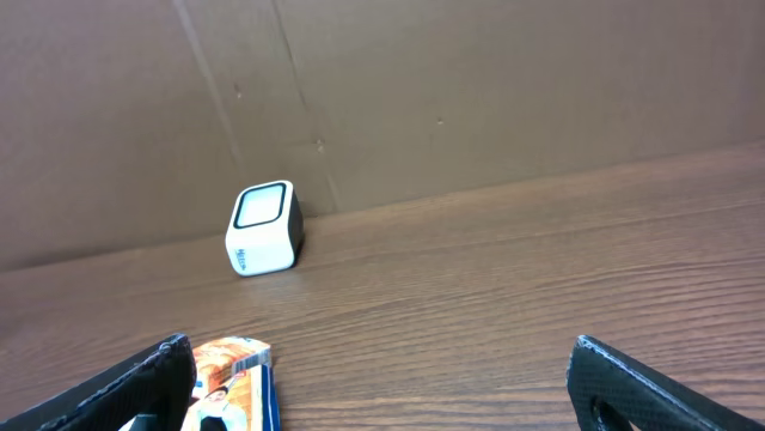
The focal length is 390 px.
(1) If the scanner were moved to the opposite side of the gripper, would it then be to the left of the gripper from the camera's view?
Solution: no
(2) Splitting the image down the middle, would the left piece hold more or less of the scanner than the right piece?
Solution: more
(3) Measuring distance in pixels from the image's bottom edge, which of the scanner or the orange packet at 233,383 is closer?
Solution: the orange packet
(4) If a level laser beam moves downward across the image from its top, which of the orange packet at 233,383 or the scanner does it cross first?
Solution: the scanner
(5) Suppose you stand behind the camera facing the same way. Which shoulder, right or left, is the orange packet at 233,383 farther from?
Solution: right
